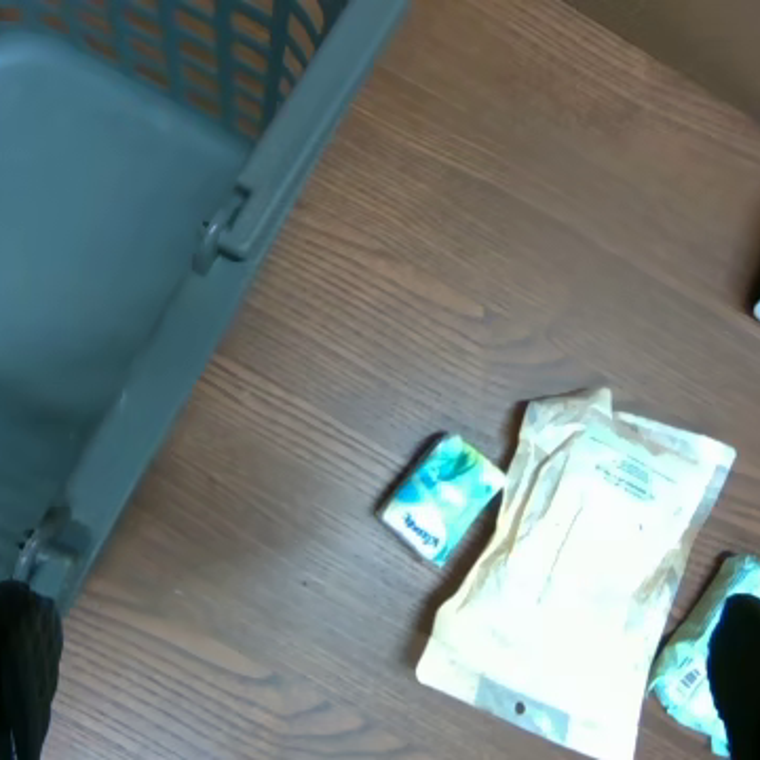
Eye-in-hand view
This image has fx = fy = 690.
[request] Image-space vertical direction needed to move the pale green packet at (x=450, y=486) onto the beige pouch: up or down?
[reply] down
[request] So in this frame, is the beige pouch off to the right or the left of the gripper?
[reply] right
[request] Moving forward 20 cm, would the gripper's fingertips go farther than the pale green packet?
[reply] no
[request] On which side of the pale green packet does the gripper appear in the picture, right or left?
[reply] left
